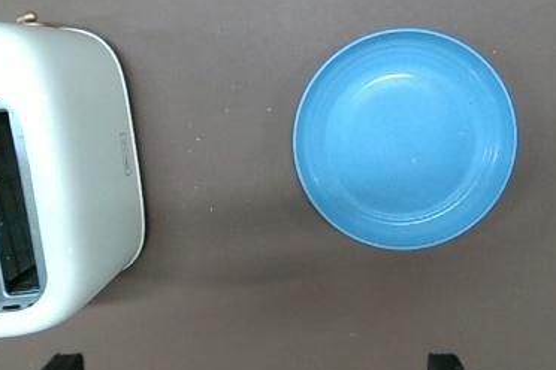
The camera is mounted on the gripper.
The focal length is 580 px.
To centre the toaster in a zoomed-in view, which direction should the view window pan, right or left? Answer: left
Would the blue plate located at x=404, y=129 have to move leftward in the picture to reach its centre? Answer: yes
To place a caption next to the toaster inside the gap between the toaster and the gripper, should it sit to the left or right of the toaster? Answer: right
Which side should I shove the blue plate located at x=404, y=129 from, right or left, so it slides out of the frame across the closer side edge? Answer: left
